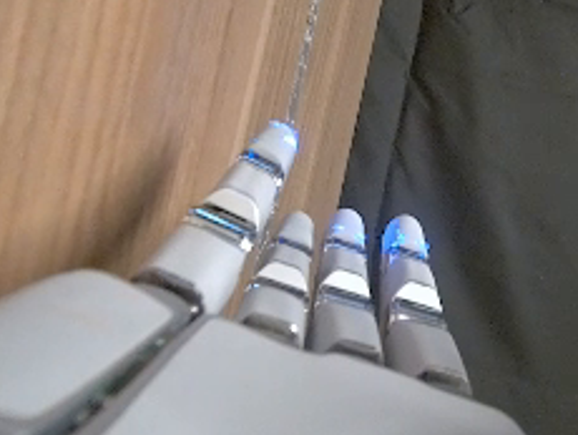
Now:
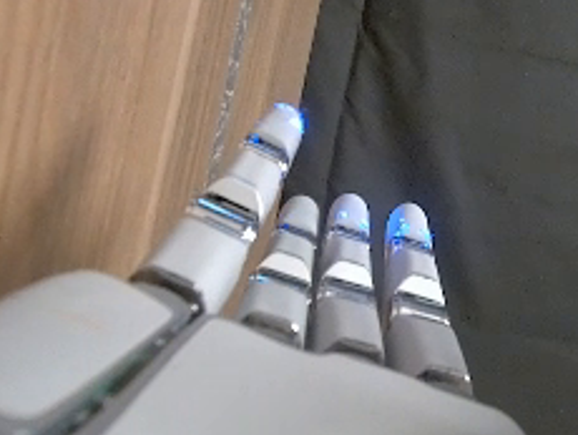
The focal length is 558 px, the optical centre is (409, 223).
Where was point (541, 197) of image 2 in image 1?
out of view
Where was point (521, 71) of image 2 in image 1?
[573, 118]
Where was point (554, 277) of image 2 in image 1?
out of view
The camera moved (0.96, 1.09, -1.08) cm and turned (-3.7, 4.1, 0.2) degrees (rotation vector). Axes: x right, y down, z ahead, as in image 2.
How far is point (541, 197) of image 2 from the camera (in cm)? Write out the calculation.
In image 1: out of view, so can't triangulate
Depth by eye ≈ 62.9 cm
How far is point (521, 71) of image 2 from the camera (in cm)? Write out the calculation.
In image 1: (573, 118)
Lens distortion: small, but non-square pixels can throw off triangulation
Depth by eye ≈ 62.6 cm
